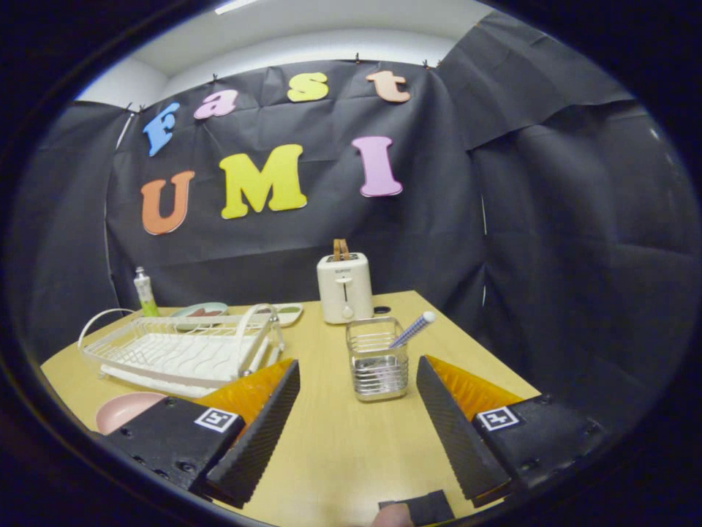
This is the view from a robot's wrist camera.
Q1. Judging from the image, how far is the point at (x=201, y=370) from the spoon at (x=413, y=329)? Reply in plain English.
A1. approx 14 in

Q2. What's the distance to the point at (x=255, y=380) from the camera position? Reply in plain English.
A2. It's roughly 4 in from the lens.

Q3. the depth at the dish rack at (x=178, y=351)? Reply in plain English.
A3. That's 14 in.

